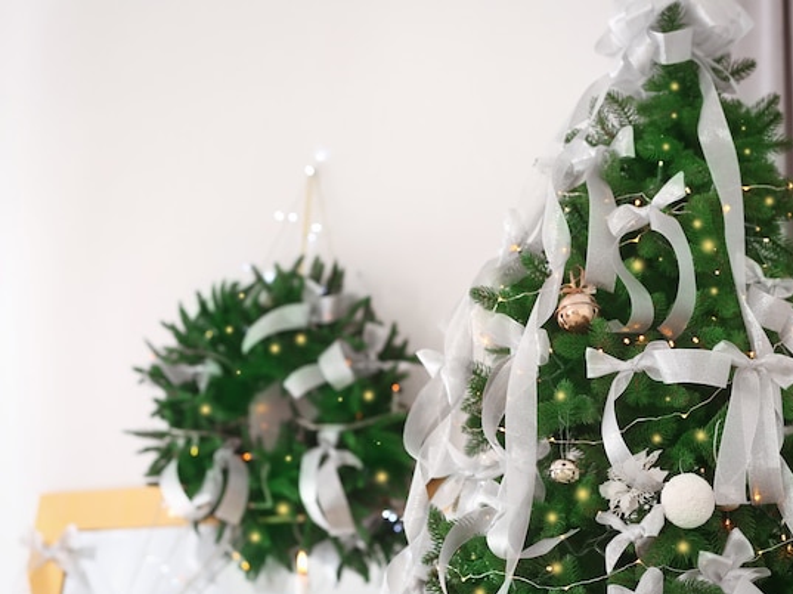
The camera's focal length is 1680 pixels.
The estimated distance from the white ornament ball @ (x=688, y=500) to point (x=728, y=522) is 0.08m.
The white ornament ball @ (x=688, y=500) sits 2.22m from the camera.
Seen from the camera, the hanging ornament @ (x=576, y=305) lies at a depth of 2.37m.
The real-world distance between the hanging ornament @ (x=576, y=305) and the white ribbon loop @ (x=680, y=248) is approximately 0.16m.
